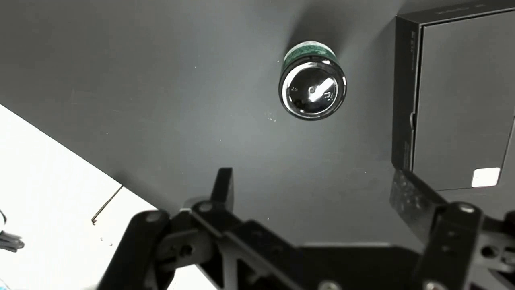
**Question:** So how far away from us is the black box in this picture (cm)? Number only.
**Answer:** 30.7

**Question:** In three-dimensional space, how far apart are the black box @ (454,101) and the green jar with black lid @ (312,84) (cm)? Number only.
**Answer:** 15.7

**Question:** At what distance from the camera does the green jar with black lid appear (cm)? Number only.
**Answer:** 27.3

